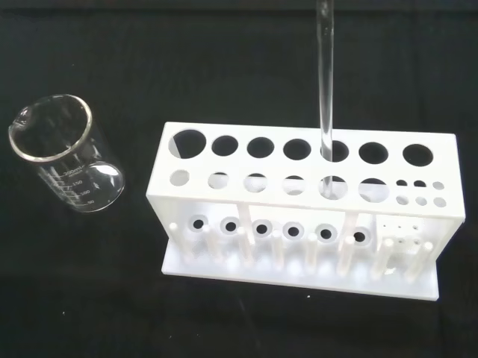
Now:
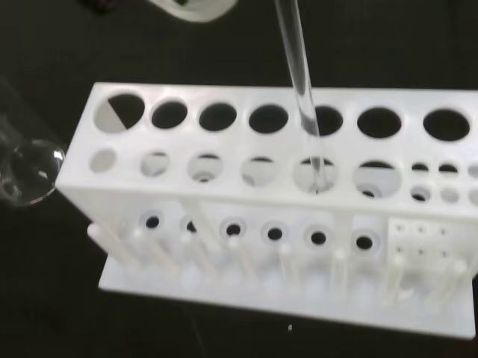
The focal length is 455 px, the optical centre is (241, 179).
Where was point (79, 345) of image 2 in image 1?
[150, 315]
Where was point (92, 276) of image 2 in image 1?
[153, 265]
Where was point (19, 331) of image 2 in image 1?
[100, 307]
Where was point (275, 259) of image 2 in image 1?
[296, 249]
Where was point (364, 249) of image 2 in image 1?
[359, 241]
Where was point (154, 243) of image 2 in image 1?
[212, 237]
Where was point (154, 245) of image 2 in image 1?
[212, 238]
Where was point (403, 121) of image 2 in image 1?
[389, 152]
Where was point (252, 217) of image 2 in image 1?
[276, 219]
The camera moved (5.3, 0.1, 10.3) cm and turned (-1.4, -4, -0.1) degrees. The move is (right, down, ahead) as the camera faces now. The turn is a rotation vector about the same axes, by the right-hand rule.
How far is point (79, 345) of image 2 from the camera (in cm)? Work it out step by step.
Same point in image 1: (150, 315)
Lens distortion: small
Corrected for the turn = (150, 315) rotated by (1.4, 4, 0.1) degrees = (183, 301)
Parallax in x = 183 - 79 = 104 px
Pixels from centre = 183 - 241 = -58 px
Depth = (focal length × move right - pixels from centre × move ahead) / parallax = (455 × 5.3 - (-58) × 10.3) / 104 = (2411.5 - (-597.4)) / 104 = 3008.9 / 104 = 28.9 cm
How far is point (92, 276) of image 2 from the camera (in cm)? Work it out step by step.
Same point in image 1: (153, 265)
Lens distortion: small
Corrected for the turn = (153, 265) rotated by (1.4, 4, 0.1) degrees = (186, 253)
Parallax in x = 186 - 92 = 94 px
Pixels from centre = 186 - 241 = -55 px
Depth = (focal length × move right - pixels from centre × move ahead) / parallax = (455 × 5.3 - (-55) × 10.3) / 94 = (2411.5 - (-566.5)) / 94 = 2978 / 94 = 31.7 cm
